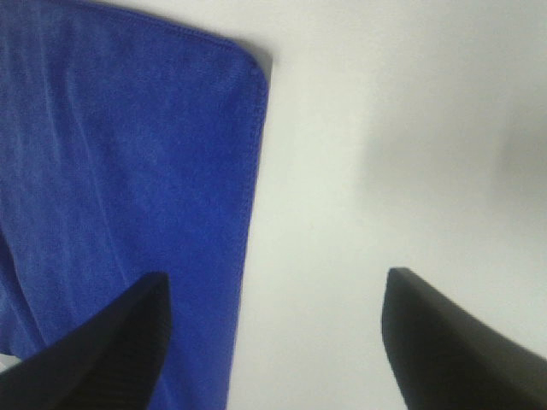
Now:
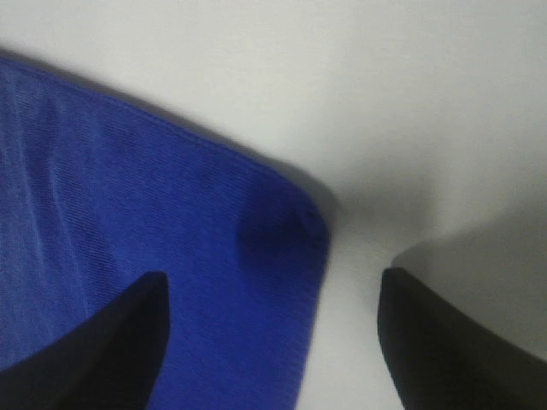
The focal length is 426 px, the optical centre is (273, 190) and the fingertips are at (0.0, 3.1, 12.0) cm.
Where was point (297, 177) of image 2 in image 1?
[247, 47]
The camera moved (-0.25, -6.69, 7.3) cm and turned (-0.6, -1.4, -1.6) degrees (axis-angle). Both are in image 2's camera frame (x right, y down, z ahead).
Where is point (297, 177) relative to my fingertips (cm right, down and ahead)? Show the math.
Same point in image 1: (247, 47)
Lens distortion: small
Without the rotation = (247, 47) rotated by (0.6, 1.4, 1.6) degrees = (261, 42)
Parallax in y = 42 - 177 = -135 px
Pixels from centre = 42 - 190 = -148 px
Depth = (focal length × move down - pixels from centre × move ahead) / parallax = (426 × (-6.69) - (-148) × 7.3) / (-135) = (-2849.94 - (-1080.4)) / (-135) = -1769.54 / (-135) = 13.1 cm
Right of the camera = (x - centre x) × depth / focal length = (297 - 273) × 13.1 / 426 = 0.7 cm
Down from the camera = (y - centre y) × depth / focal length = (177 - 190) × 13.1 / 426 = -0.4 cm
Offset = (right, down, depth) - fingertips = (0.7, -0.4, 13.1) - (0.0, 3.1, 12.0) = (0.7, -3.5, 1.1) cm
Is that point where the fingertips would close? no
